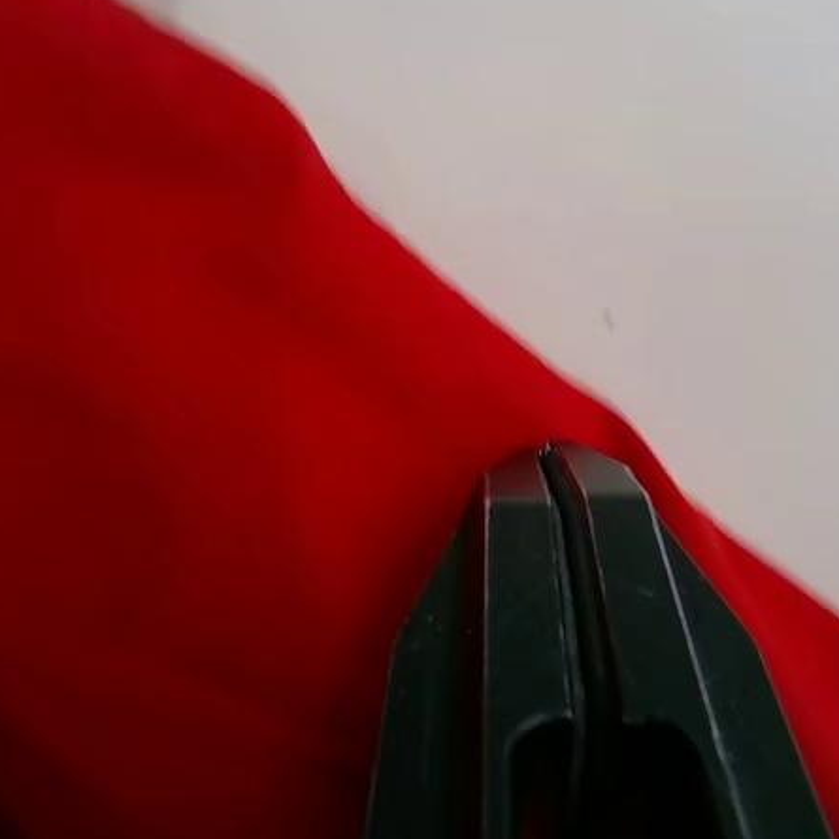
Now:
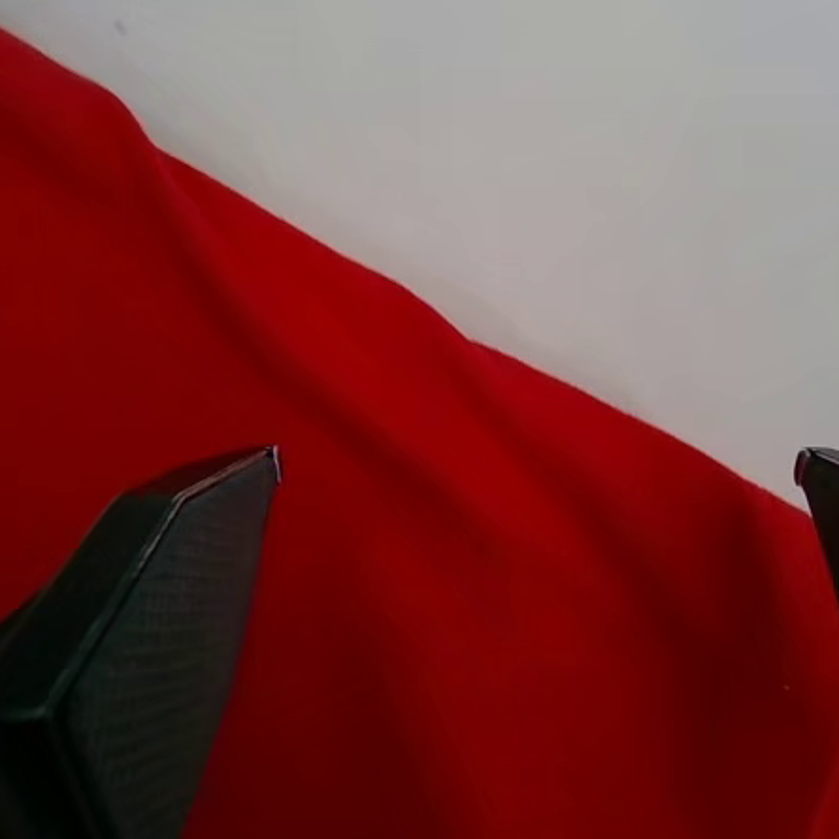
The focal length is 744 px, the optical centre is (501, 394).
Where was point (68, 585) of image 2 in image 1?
on the gripper
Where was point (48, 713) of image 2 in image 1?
on the gripper
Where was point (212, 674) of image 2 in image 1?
on the gripper
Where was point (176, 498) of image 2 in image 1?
on the gripper
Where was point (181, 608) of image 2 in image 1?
on the gripper
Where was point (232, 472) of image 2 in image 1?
on the gripper
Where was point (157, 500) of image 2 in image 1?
on the gripper
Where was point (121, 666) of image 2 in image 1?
on the gripper
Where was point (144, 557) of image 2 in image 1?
on the gripper
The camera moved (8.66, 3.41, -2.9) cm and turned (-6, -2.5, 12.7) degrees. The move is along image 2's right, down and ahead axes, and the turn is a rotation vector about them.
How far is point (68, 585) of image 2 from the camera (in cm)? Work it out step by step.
Match in image 1: it moves with the camera, so can't triangulate
Depth by eye: about 6.3 cm
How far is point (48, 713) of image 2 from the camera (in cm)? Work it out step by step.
Match in image 1: it moves with the camera, so can't triangulate
Depth by eye: about 5.4 cm
